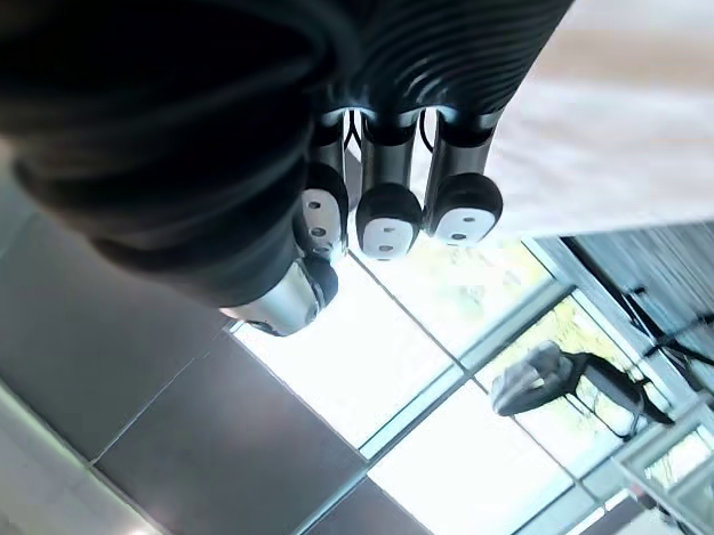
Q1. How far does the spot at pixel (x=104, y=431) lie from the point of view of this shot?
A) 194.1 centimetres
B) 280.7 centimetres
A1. A) 194.1 centimetres

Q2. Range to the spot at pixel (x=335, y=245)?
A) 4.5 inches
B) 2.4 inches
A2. A) 4.5 inches

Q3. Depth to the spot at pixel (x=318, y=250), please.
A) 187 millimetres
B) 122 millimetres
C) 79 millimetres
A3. B) 122 millimetres

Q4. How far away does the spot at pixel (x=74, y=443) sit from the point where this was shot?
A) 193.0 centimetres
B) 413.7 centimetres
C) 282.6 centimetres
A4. A) 193.0 centimetres

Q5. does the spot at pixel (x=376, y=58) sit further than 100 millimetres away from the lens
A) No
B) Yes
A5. A) No

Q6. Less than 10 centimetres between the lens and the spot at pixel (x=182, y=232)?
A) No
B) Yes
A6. B) Yes

